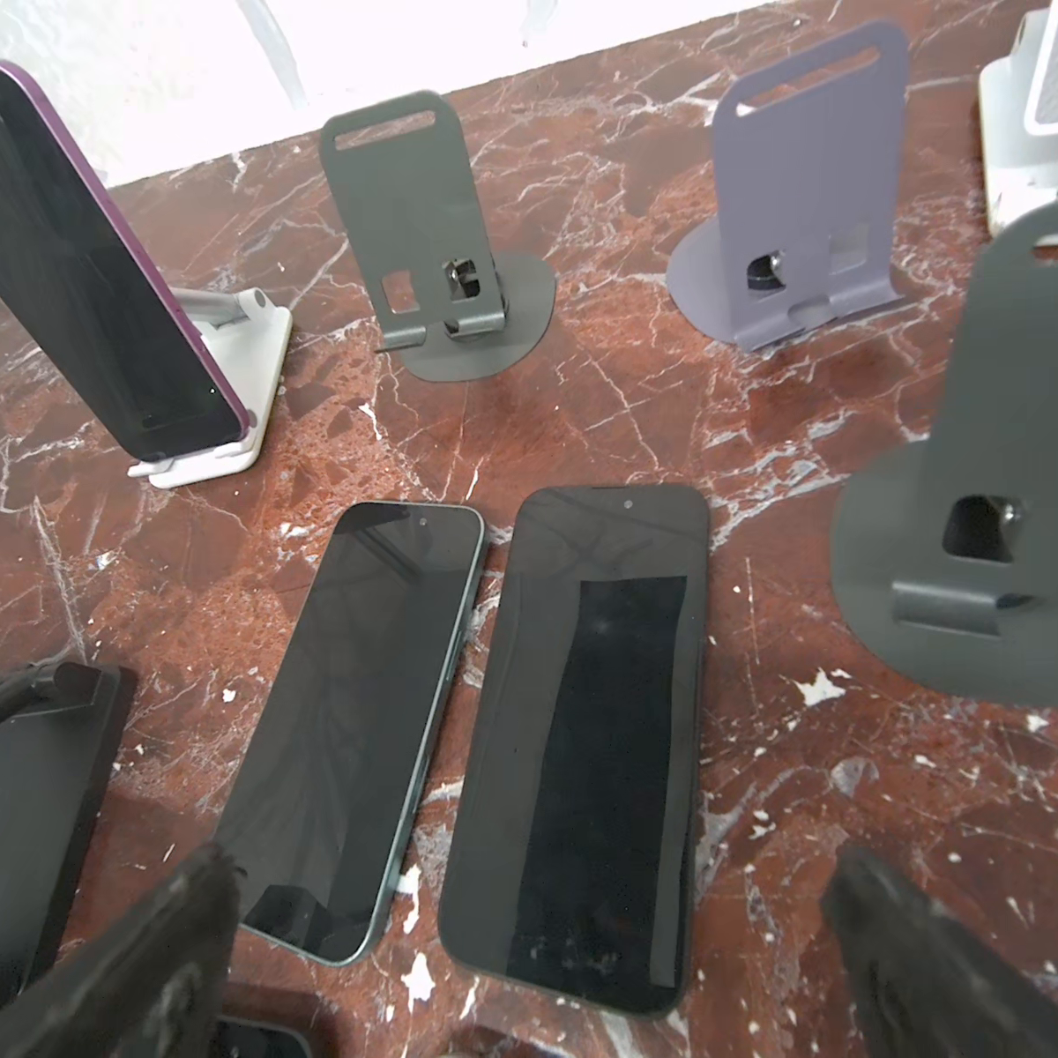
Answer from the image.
Q1. Which is at less depth: the grey stand at (473, 317) or the black phone at (567, 897)?
A1. The black phone.

Q2. Can you estimate how wide the black phone at (567, 897) actually is?
A2. 0.071 meters.

